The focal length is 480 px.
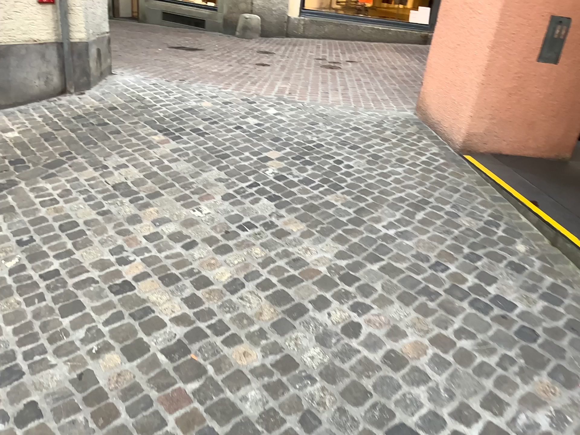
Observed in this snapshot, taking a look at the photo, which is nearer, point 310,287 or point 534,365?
point 534,365

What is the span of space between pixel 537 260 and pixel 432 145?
1.59 metres

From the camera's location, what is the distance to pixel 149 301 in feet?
6.97

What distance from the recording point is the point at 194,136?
12.5 ft

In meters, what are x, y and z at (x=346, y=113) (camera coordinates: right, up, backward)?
(0.57, 0.97, -4.47)

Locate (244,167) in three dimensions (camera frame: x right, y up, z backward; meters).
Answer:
(-0.28, 0.35, -3.32)

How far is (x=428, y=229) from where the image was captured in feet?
8.90

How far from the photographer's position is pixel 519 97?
3.45 m

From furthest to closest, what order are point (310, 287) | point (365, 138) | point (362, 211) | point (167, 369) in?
point (365, 138), point (362, 211), point (310, 287), point (167, 369)

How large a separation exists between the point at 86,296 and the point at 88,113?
2.53m

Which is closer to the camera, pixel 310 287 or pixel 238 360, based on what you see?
pixel 238 360

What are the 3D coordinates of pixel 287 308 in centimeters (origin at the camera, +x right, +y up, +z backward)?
(1, -40, -212)

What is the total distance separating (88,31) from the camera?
14.2ft

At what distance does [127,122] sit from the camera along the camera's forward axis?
4031mm

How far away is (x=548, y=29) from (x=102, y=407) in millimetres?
3475

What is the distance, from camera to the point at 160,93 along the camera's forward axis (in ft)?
15.6

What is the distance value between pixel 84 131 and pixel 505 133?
3254 millimetres

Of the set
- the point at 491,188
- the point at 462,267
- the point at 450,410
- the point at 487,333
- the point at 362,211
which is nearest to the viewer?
the point at 450,410

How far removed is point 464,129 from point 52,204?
9.56 feet

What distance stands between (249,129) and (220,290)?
6.80 ft

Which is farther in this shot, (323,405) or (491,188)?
(491,188)

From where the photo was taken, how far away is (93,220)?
2705 mm

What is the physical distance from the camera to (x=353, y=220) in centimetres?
276
